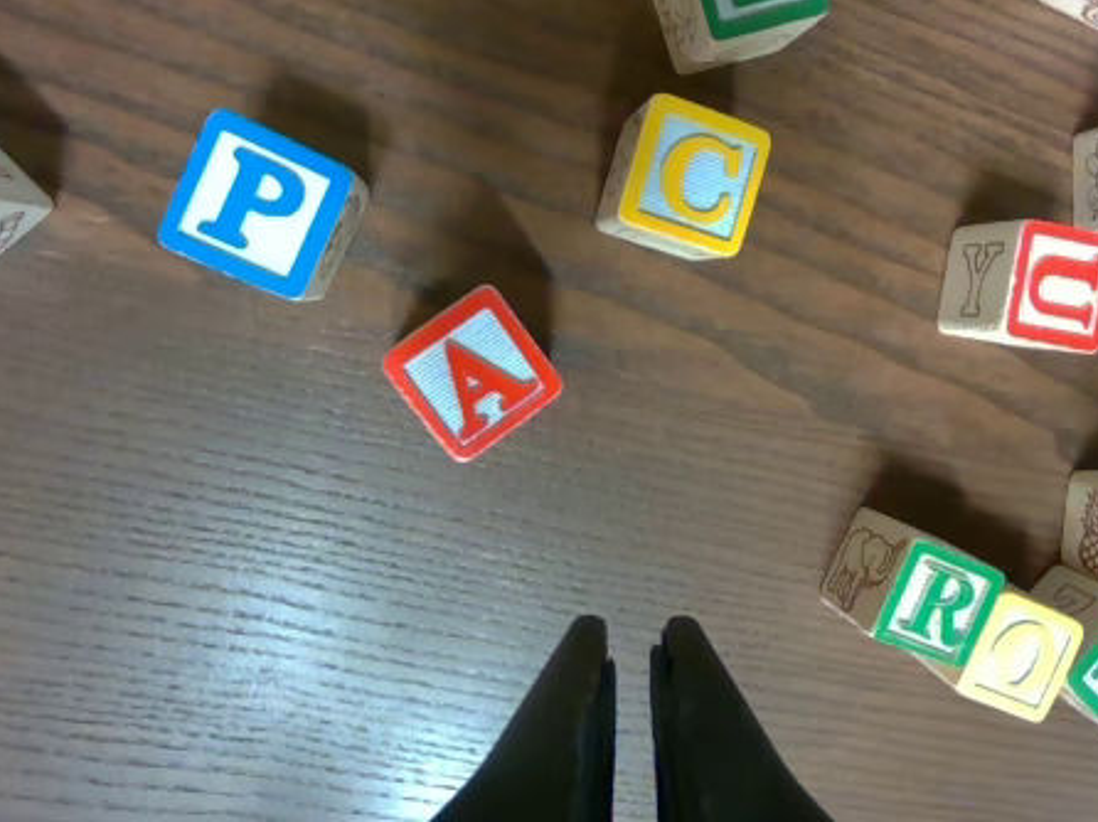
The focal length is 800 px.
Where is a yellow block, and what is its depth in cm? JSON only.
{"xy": [1027, 648], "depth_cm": 21.0}
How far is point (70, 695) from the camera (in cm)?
19.2
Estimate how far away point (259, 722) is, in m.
0.202
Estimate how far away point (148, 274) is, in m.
0.186
